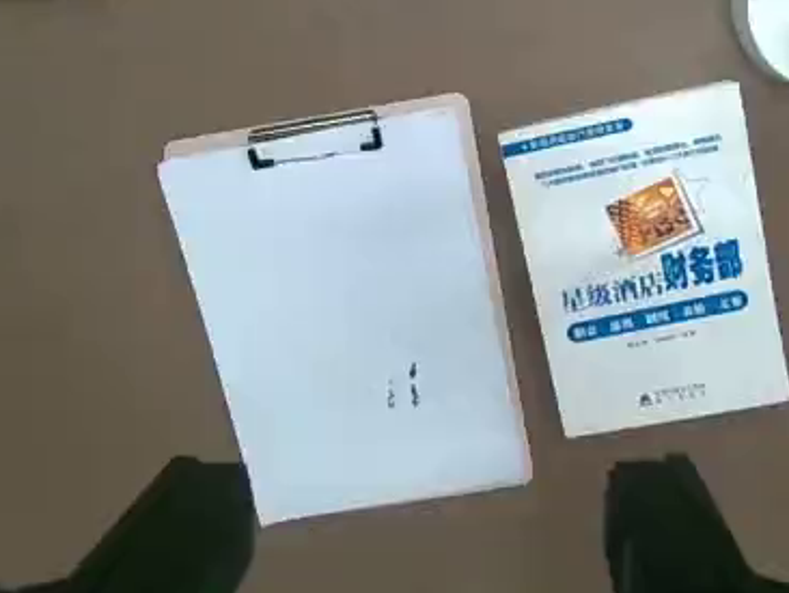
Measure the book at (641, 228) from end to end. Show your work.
Actual span ~ 24.1 cm
Endpoints: (617, 105), (680, 418)
Span in the image = sqrt((680 - 617)**2 + (418 - 105)**2) = 319 px
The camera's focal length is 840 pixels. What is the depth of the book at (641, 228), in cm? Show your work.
Distance = focal length * actual span / span in the image = 840 * 24.1 / 319 = 63.5 cm
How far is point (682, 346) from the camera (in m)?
0.614
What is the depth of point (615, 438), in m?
0.643
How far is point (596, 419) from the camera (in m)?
0.633
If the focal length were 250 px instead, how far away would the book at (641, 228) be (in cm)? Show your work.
Distance = focal length * actual span / span in the image = 250 * 24.1 / 319 = 18.9 cm
